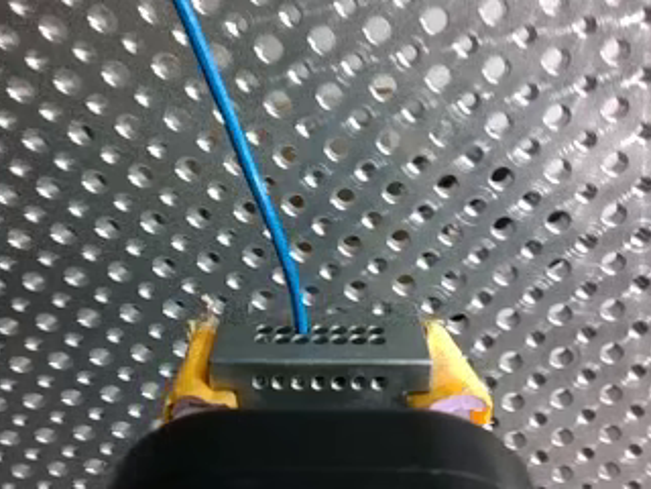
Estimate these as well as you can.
Is the spot at <25, 298> nearer to the point the photo was taken from than the spot at <178, 76>? -> No
Would you say the spot at <529, 235> sits under 120 millimetres away from the camera? -> No
From this vantage point, how far off is the spot at <173, 170> (mm)? -> 246 millimetres
Calculate the distance from the spot at <529, 235> to the spot at <25, 298>. Answer in mm. -> 217 millimetres
depth from camera for the spot at <72, 31>
Answer in mm. -> 232 millimetres
